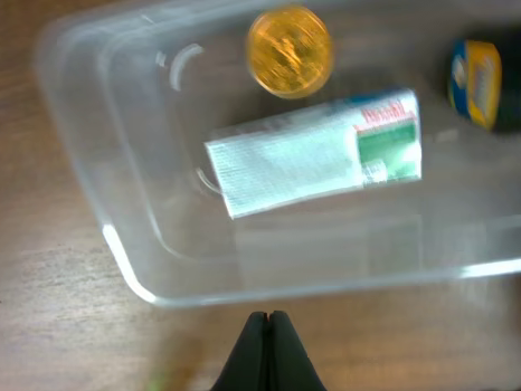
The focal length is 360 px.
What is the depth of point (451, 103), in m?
0.21
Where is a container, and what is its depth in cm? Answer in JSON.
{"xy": [513, 208], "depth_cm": 25.6}
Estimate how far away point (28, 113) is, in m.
0.25
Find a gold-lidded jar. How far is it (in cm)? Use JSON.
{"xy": [290, 46], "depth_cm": 16.8}
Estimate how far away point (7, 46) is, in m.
0.23
